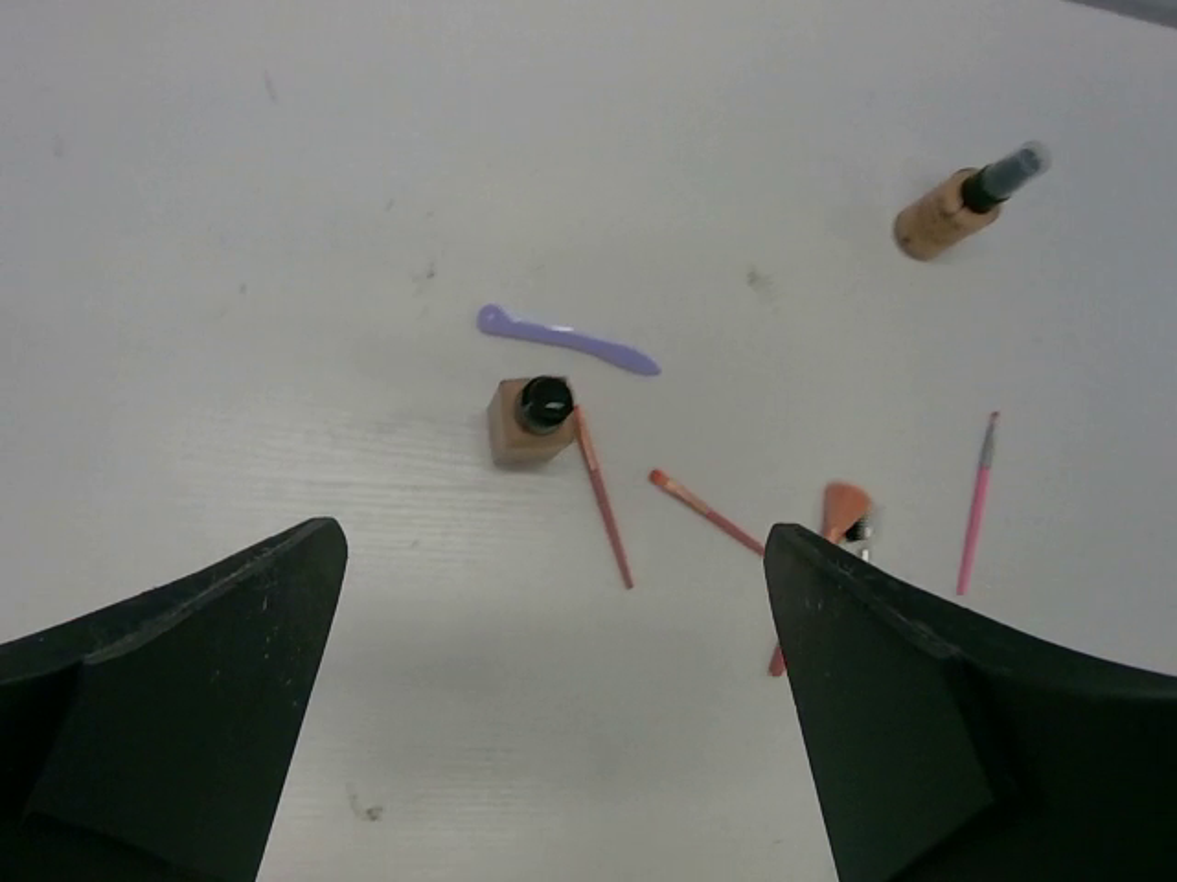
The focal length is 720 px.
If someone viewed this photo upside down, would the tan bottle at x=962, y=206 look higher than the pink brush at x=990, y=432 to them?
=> No
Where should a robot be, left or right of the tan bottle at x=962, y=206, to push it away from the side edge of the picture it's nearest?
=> Right
